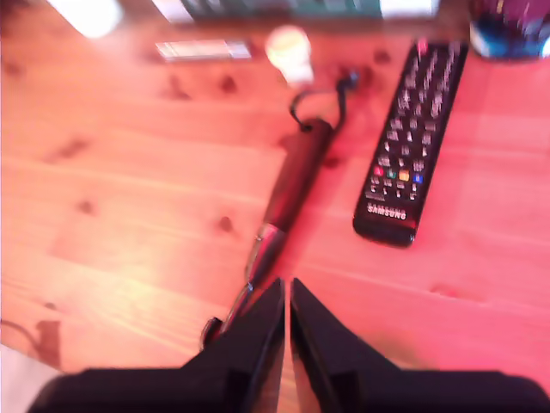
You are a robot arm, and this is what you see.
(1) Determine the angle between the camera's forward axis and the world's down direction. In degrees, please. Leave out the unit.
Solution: 31
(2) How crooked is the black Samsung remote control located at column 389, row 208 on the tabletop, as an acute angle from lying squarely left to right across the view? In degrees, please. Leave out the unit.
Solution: 68
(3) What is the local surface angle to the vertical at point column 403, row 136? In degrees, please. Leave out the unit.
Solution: 88
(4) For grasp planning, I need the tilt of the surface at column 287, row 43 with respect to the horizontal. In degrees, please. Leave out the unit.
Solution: 3
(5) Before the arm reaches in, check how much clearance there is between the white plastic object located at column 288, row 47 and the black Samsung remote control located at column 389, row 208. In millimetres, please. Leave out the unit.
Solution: 83
